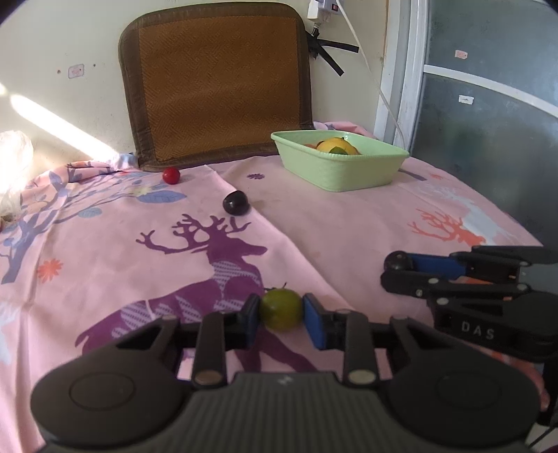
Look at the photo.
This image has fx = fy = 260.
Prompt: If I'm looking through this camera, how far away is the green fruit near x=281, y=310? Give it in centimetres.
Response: About 14.1 centimetres from the camera.

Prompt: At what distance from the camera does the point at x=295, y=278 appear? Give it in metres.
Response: 0.190 metres or so.

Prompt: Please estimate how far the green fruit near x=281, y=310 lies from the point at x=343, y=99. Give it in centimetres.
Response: Close to 63.6 centimetres.

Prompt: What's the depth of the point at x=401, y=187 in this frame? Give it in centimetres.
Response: Estimated at 36.8 centimetres.

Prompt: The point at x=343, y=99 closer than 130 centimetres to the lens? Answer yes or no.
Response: Yes.

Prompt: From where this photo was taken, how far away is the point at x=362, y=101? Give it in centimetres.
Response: I'd estimate 63.2 centimetres.

